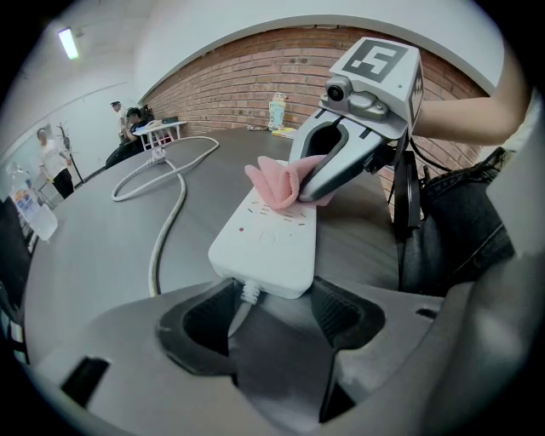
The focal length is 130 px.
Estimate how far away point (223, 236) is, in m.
0.11
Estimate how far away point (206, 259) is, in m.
0.12
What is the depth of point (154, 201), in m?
0.17
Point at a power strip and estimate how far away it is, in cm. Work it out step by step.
Location: (267, 242)
Edges: (222, 228), (314, 255)
Span in pixels = √((314 − 222)² + (255 − 228)²) = 96 px
Real span ≈ 8.3 cm
Distance = focal length × real span / span in pixels = 130 × 8.3 / 96 = 11.2 cm
